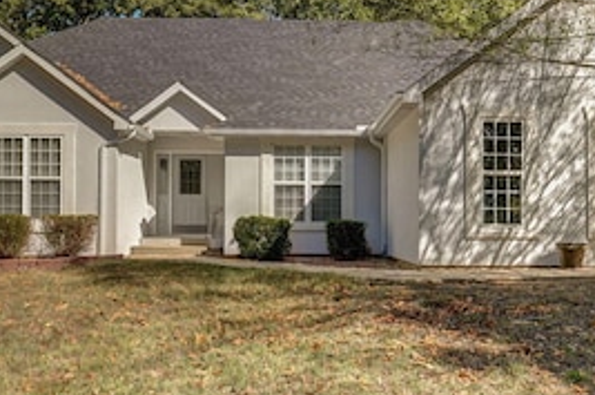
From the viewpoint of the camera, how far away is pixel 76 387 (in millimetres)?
5620

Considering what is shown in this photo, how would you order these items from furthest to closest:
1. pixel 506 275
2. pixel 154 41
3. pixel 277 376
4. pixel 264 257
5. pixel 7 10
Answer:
pixel 7 10, pixel 154 41, pixel 264 257, pixel 506 275, pixel 277 376

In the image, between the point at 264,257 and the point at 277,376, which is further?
the point at 264,257

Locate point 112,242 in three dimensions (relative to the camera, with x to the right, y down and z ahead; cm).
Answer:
(-380, 92, 1450)

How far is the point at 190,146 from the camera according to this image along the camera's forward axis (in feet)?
55.6

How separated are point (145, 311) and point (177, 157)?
951 cm

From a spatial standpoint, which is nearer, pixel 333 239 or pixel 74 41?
pixel 333 239

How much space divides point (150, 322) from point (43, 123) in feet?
27.3

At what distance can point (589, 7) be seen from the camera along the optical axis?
9.04 meters

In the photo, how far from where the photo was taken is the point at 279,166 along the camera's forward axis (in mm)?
15247

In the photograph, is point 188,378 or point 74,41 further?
point 74,41

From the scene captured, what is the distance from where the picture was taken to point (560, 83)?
42.5 feet

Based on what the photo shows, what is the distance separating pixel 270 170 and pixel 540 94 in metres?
5.83

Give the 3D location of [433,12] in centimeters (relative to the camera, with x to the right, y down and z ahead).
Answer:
(191, -258, 949)

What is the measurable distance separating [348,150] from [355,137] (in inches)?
17.7

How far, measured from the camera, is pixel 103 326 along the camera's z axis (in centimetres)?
740

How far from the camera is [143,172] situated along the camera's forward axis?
16.5 metres

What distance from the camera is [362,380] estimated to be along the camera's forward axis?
5509 millimetres

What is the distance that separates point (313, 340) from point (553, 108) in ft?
27.8

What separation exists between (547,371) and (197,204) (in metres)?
12.7

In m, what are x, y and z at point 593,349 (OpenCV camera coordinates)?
(2.72, 1.38, 6.19)

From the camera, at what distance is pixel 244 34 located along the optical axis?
768 inches

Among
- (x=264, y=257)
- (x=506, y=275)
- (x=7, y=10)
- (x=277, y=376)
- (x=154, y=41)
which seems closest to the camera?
(x=277, y=376)
